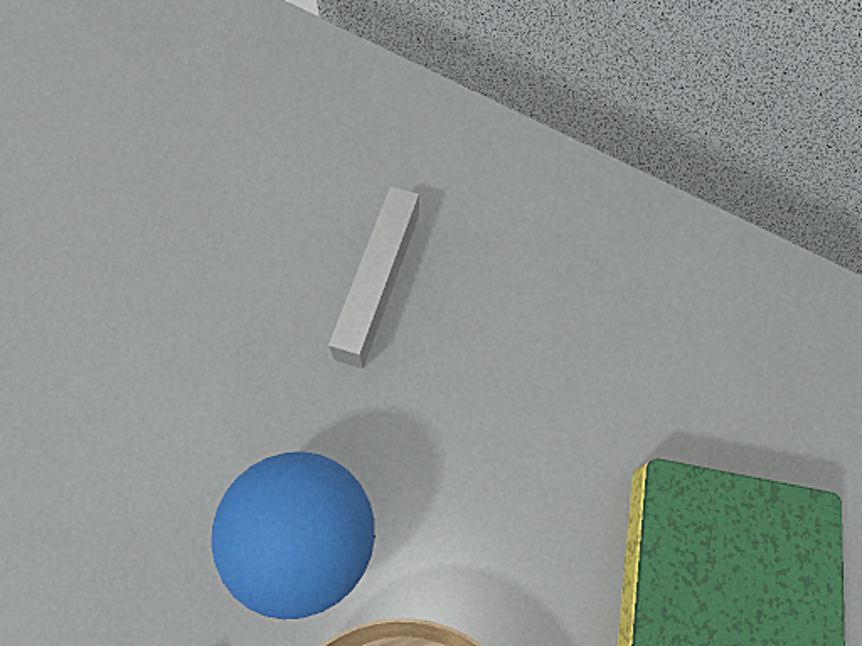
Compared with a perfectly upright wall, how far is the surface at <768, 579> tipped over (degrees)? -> 90 degrees
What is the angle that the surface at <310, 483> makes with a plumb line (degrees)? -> 54 degrees
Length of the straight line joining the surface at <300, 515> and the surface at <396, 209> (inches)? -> 6 in
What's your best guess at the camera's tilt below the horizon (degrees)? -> 69 degrees
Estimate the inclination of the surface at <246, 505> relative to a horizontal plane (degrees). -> 30 degrees
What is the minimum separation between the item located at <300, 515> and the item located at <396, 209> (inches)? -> 2 in
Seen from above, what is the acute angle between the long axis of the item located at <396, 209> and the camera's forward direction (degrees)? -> 16 degrees
